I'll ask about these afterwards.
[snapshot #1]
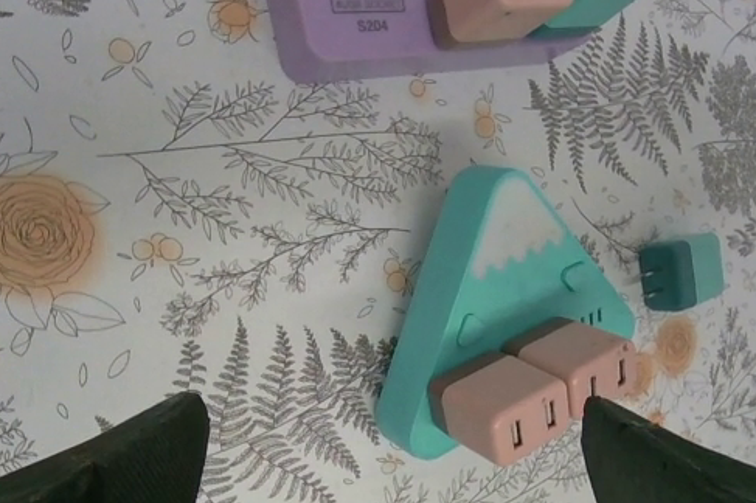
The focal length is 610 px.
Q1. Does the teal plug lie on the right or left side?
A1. Right.

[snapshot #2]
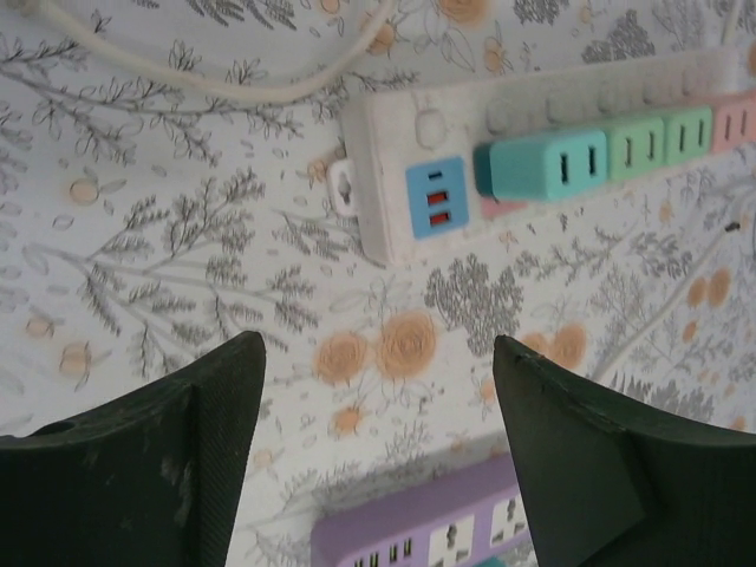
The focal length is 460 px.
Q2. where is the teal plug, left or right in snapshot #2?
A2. Right.

